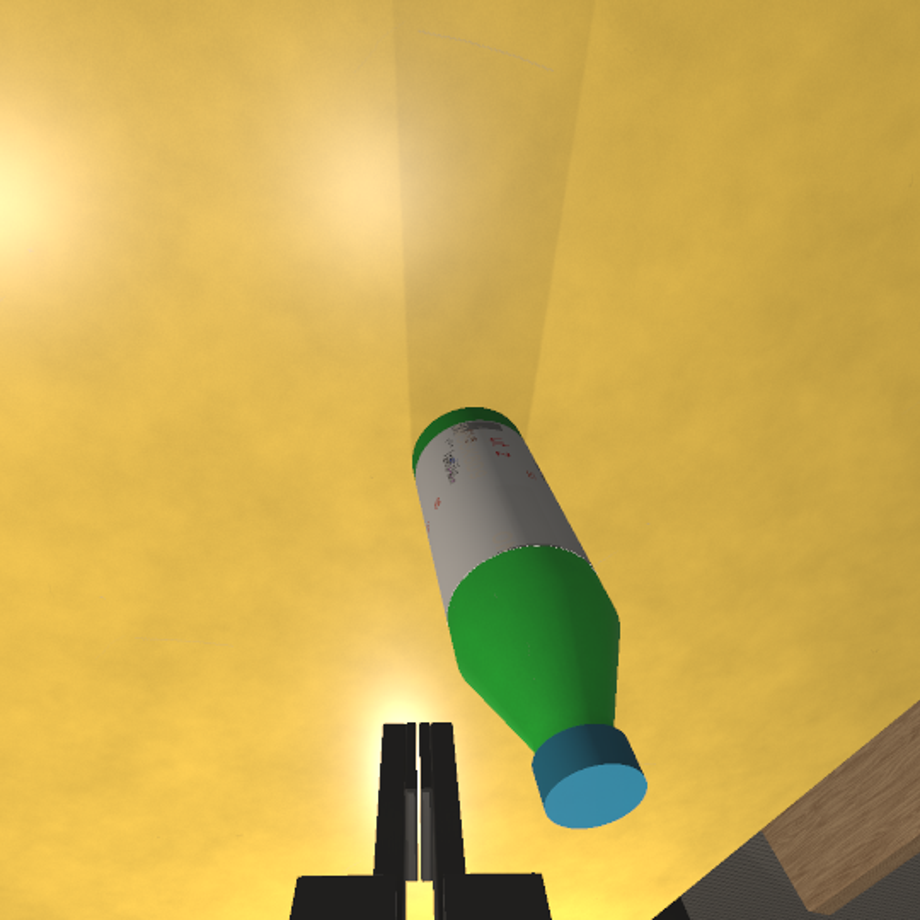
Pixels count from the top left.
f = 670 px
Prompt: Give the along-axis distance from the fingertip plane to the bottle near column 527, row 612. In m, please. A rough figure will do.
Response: That'd be 0.07 m.

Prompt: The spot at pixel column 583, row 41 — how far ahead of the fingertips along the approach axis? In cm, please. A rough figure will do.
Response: 17 cm in the pointing direction.

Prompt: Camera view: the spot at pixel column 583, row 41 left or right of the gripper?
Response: That's right.

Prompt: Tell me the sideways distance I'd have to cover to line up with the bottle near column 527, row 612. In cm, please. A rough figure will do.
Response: Best guess: 4 cm right.

